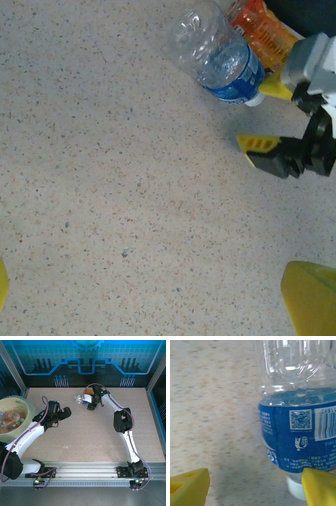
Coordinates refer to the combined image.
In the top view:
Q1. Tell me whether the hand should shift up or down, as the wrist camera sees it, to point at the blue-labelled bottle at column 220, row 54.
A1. up

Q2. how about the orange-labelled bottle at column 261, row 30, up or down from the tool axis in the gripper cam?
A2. up

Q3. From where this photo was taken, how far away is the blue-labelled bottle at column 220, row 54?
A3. 30.1 cm

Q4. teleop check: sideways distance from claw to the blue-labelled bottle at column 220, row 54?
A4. 8.1 cm to the right

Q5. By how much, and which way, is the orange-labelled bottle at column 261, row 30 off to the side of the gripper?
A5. 14.8 cm to the right

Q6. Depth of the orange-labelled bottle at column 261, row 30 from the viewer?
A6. 35.5 cm

